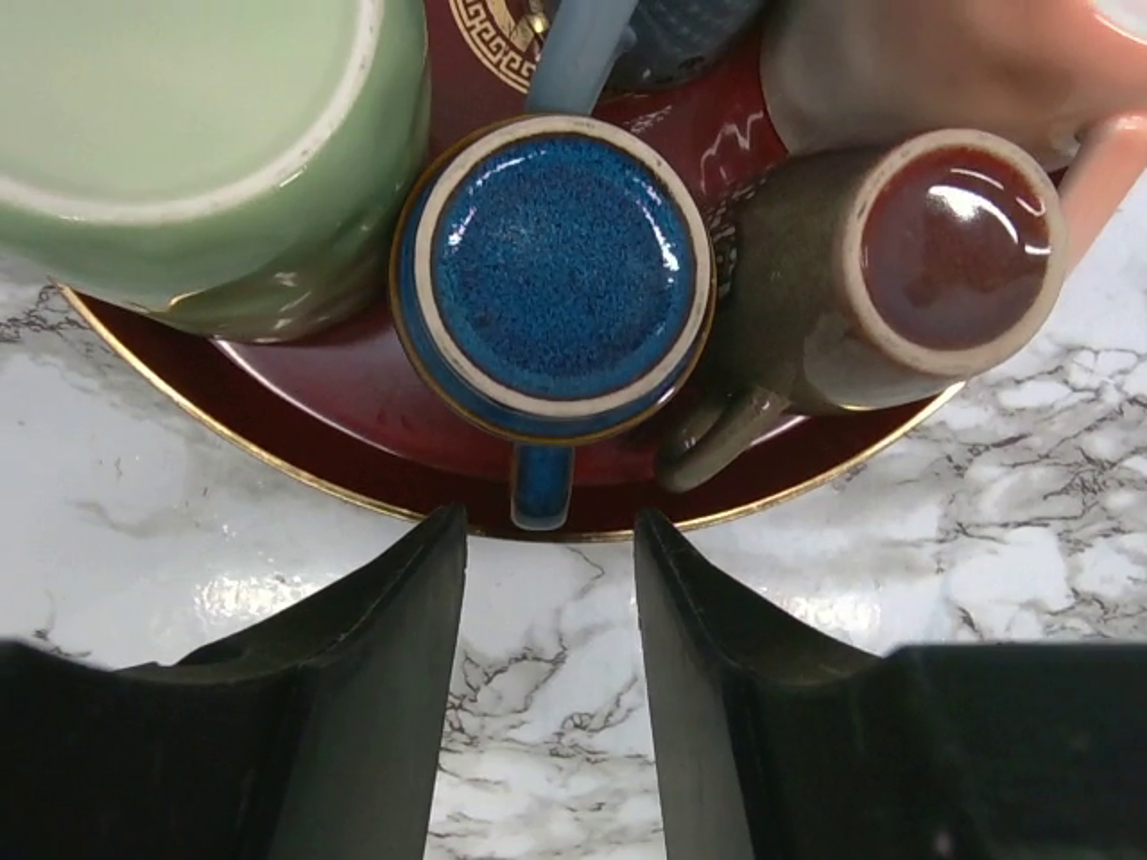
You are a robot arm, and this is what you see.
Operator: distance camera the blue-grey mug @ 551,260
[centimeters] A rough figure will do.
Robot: Around 12 cm.
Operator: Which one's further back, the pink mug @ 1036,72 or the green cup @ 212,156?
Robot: The pink mug.
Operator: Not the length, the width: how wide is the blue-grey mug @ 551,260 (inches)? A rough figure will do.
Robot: Around 2 in.
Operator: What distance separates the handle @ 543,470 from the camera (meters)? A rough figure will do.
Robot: Around 0.16 m.
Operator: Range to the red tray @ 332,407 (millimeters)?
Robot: Around 192 mm.
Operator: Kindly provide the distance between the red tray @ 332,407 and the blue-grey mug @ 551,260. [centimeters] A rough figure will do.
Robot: Around 10 cm.
